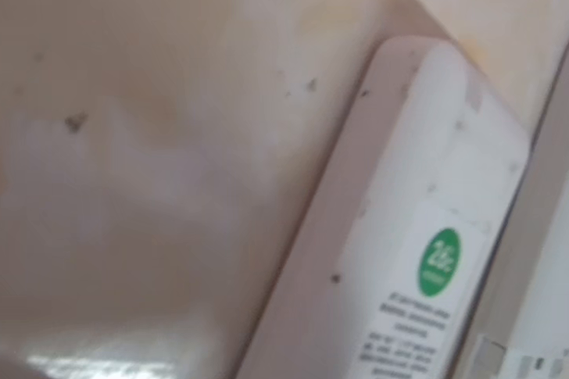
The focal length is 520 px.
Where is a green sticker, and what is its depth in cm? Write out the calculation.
Location: (441, 256)
Edge pixels: (425, 295), (453, 230)
Apparent size = sqrt((453 - 425)**2 + (295 - 230)**2) = 71 px
Actual size ~ 1.5 cm
Distance from the camera = focal length * actual size / apparent size = 520 * 1.5 / 71 = 11.0 cm
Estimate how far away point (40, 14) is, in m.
0.07
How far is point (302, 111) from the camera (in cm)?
10.6
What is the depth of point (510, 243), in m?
0.16
